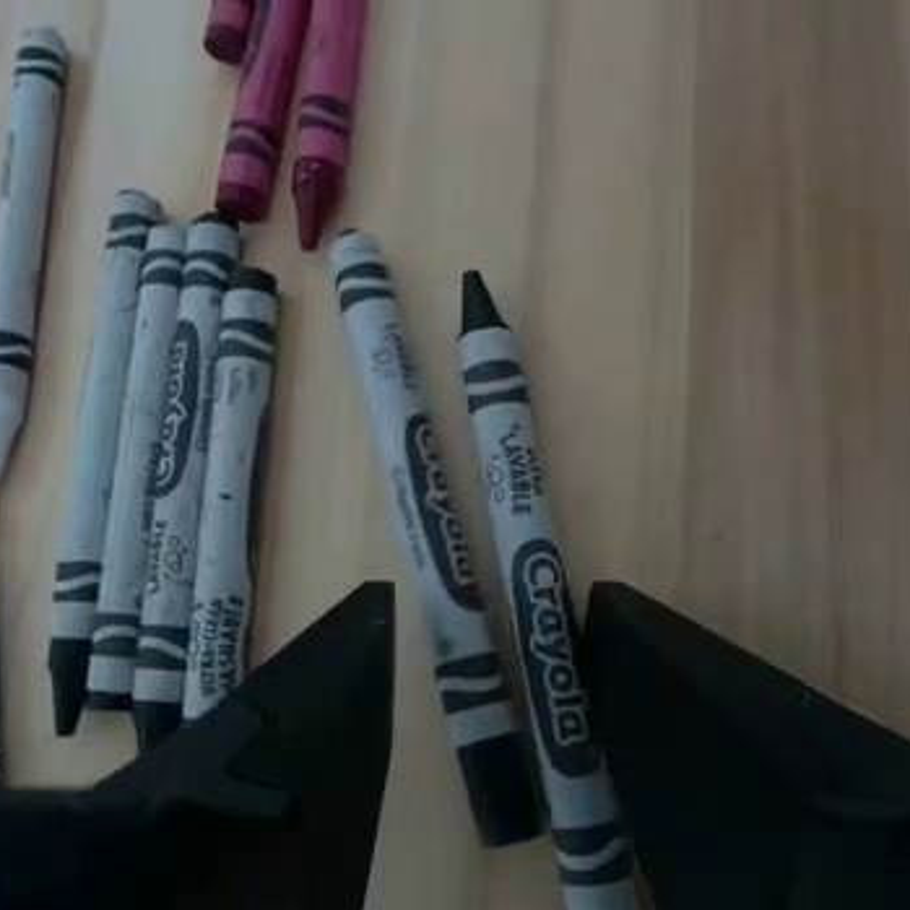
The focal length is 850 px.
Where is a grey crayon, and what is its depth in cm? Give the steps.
Location: (133, 211)
Endpoints: (55, 718), (139, 194)
Size in pixels = √((139 - 55)² + (718 - 194)²) = 531 px
Physical size ≈ 8.7 cm
Depth = focal length · physical size / size in pixels = 850 · 8.7 / 531 = 13.9 cm
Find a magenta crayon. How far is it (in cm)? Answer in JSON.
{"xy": [250, 165], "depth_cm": 13.8}
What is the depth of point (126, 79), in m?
0.16
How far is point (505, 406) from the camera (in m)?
0.12
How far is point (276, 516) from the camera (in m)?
0.13
